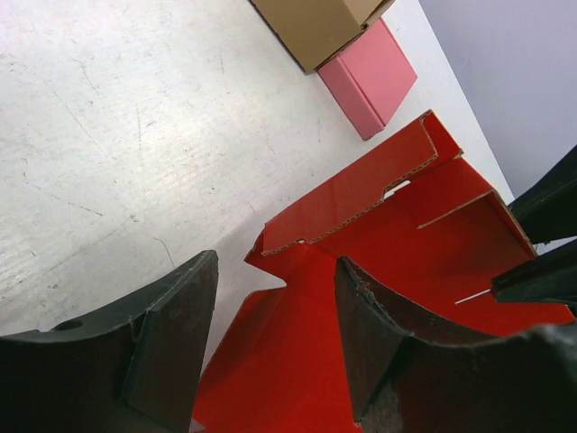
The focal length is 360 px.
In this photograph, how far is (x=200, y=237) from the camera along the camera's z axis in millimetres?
215

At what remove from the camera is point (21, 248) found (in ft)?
0.514

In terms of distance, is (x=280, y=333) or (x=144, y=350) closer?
(x=144, y=350)

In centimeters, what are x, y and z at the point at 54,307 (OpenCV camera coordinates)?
(-10.6, 3.9, 16.0)

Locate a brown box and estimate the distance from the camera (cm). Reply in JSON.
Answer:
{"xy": [315, 27], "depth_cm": 28.4}

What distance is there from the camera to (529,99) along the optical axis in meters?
0.578

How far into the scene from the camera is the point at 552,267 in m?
0.152

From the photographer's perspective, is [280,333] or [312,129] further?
[312,129]

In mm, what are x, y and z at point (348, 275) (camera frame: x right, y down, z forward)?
(21, 18, 119)

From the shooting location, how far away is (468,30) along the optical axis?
22.56 inches

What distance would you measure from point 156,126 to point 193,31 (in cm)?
8.6

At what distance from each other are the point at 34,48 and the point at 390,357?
219 millimetres

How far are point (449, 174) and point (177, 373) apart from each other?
0.391ft

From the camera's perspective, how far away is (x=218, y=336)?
207 millimetres

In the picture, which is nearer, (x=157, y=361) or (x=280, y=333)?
(x=157, y=361)

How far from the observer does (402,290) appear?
7.36 inches

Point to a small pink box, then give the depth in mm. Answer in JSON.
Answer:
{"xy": [370, 77], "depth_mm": 336}

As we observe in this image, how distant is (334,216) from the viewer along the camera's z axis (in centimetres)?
13.0

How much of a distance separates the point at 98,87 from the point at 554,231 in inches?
9.94
